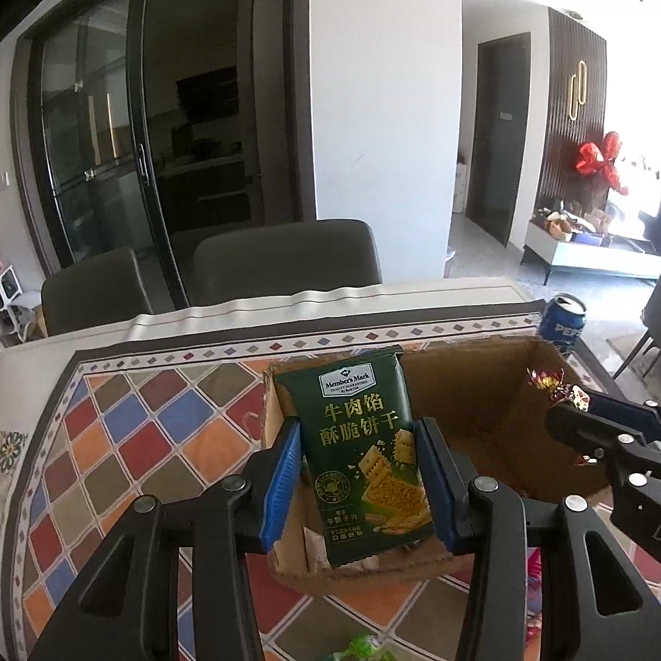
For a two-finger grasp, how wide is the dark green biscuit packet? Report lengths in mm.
41 mm

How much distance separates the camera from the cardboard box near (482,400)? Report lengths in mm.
272 mm

